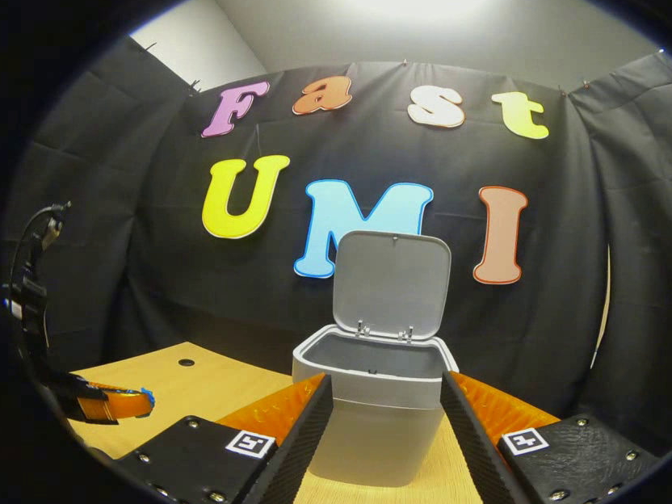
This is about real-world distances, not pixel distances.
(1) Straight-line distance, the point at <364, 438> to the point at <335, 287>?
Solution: Somewhere around 27.5 cm.
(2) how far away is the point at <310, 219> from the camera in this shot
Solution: Around 67.4 cm.
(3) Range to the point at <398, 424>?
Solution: Somewhere near 22.4 cm.
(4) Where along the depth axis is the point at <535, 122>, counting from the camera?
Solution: Approximately 54.5 cm.
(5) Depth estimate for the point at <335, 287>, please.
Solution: Estimated at 43.5 cm.
